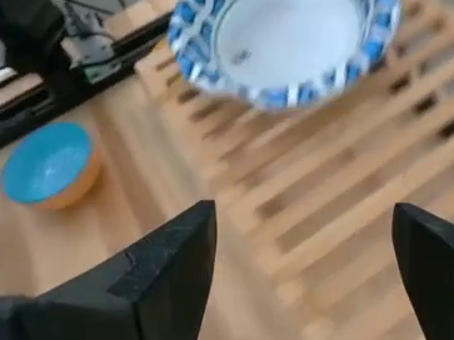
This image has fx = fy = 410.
1. How much is the width of the bowl at <53, 166>?
a: 0.116 m
b: 0.192 m
c: 0.070 m
a
2. Looking at this photo, what's the depth of the bowl at <53, 166>?
a: 0.318 m
b: 0.548 m
b
